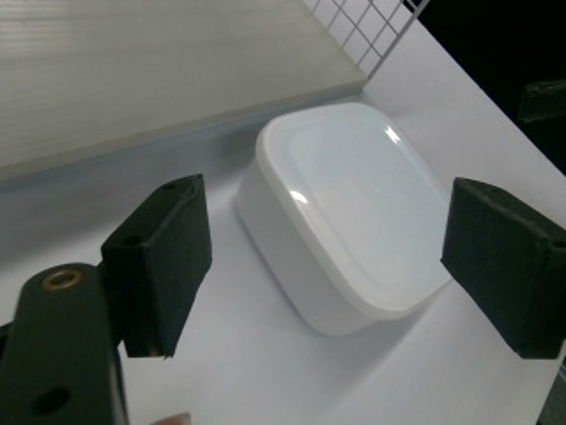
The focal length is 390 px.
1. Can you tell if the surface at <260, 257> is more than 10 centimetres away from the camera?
Yep.
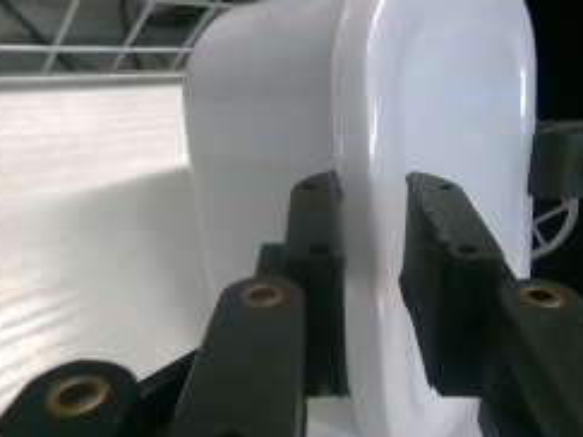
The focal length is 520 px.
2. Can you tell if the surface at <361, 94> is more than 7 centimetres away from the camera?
Yep.
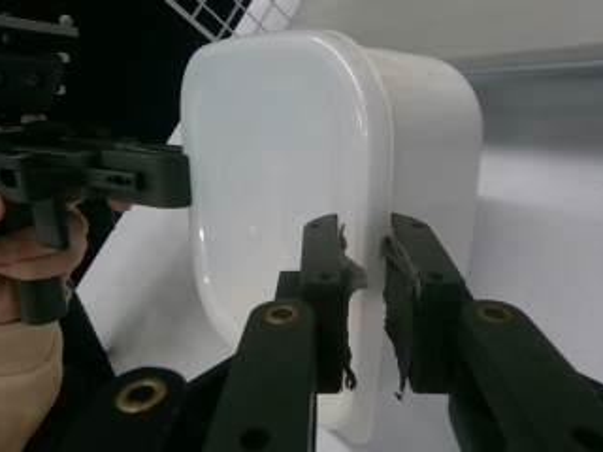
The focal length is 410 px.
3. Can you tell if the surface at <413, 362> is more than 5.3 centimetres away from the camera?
Yep.
